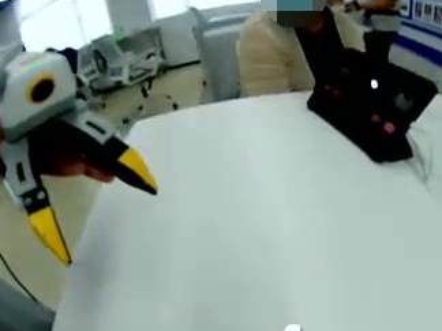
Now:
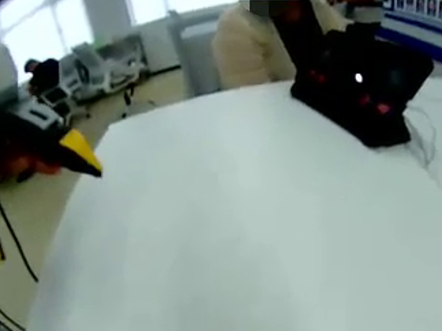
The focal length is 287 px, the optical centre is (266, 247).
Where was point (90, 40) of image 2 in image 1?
[110, 31]
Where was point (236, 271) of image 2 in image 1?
[256, 263]
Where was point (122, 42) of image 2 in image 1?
[141, 35]
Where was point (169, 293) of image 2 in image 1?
[199, 278]
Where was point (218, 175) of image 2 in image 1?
[242, 179]
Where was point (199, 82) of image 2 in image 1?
[219, 81]
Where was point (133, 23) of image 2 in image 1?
[152, 17]
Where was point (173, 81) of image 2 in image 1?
[191, 76]
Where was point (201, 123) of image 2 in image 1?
[225, 129]
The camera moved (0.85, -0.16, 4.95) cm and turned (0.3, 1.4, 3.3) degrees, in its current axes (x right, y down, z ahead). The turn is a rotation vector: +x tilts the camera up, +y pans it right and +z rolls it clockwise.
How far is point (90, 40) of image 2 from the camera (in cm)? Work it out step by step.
Same point in image 1: (110, 31)
Lens distortion: too large to triangulate
Depth: about 267.0 cm
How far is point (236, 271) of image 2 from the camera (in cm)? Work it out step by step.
Same point in image 1: (256, 263)
Lens distortion: small
Without the rotation = (256, 263) rotated by (-0.3, -1.4, -3.3) degrees = (250, 265)
Parallax in x = 250 - 236 = 14 px
Pixels from centre = 250 - 266 = -16 px
Depth = (focal length * move right - pixels from centre * move ahead) / parallax = (287 * 0.85 - (-16) * 4.95) / 14 = (243.95 - (-79.2)) / 14 = 323.15 / 14 = 23.1 cm
